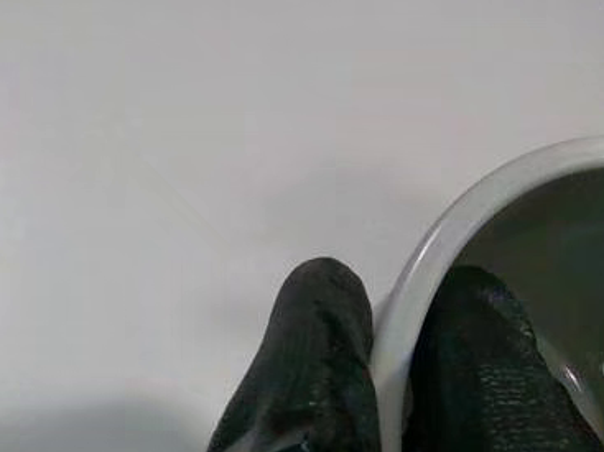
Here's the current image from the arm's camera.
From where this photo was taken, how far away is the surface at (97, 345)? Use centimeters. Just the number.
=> 21.8
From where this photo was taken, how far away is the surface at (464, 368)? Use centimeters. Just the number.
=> 6.7
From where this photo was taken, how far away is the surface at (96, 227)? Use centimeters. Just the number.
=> 23.8
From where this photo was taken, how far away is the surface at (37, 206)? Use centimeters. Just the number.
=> 23.4
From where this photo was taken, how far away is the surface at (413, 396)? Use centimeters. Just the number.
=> 7.4
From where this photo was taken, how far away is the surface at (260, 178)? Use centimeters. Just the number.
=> 27.4
